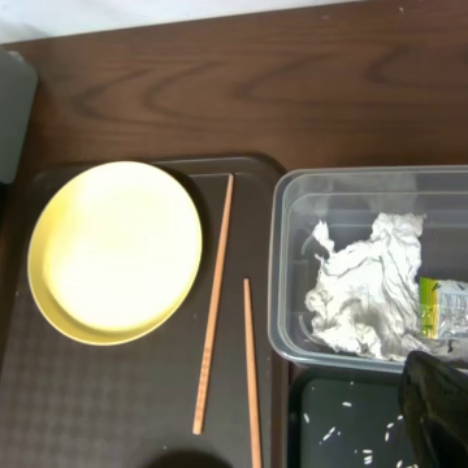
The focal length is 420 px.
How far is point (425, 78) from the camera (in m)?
0.40
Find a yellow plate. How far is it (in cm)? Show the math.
Position in the image: (116, 238)
Edges: (114, 163), (114, 343)
Span in pixels = 343 − 163 = 180 px
Actual span ≈ 18.6 cm
Depth = focal length × actual span / span in pixels = 420 × 18.6 / 180 = 43.4 cm
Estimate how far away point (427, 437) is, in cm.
8.5
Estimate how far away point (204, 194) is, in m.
0.42
